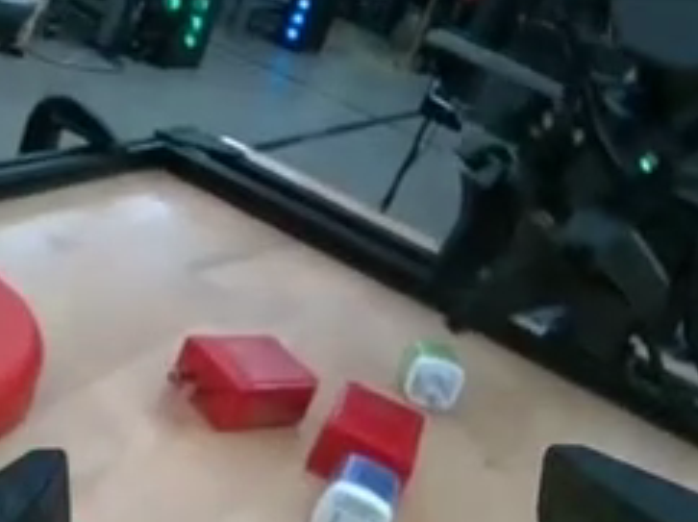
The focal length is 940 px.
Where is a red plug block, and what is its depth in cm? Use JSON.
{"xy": [243, 376], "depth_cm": 43.6}
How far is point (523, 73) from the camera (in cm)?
106.7
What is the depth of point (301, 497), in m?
0.412
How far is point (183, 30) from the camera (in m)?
5.104
